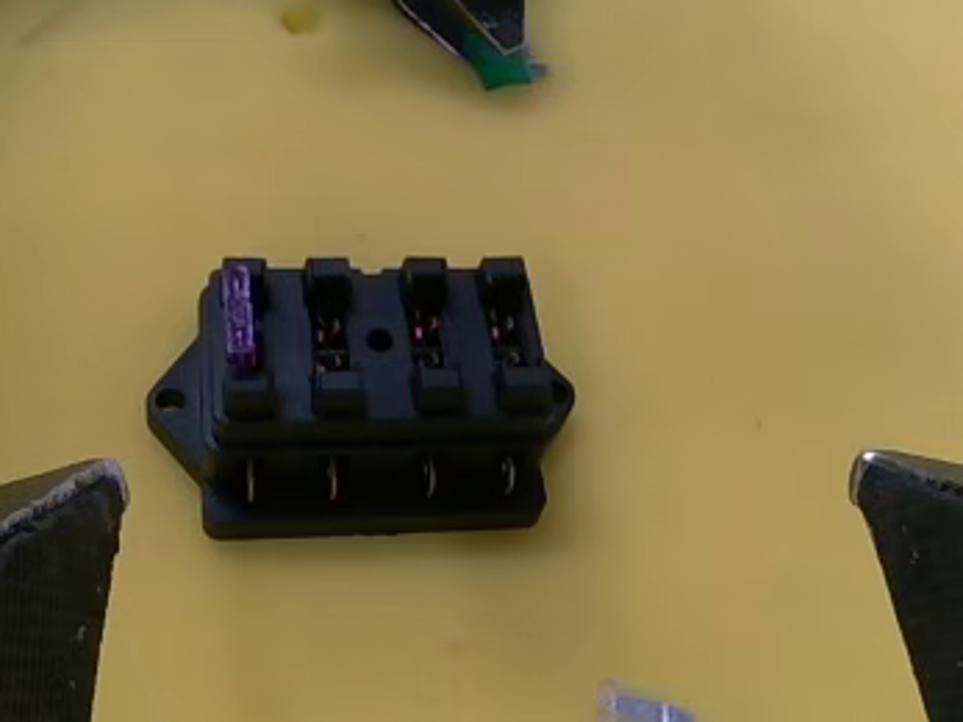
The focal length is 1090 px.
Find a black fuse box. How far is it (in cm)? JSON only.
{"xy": [345, 398], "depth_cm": 18.7}
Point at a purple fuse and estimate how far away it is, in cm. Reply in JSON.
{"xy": [240, 284], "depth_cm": 19.4}
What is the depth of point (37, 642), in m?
0.080
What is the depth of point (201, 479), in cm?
19.9
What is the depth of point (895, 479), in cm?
9.9
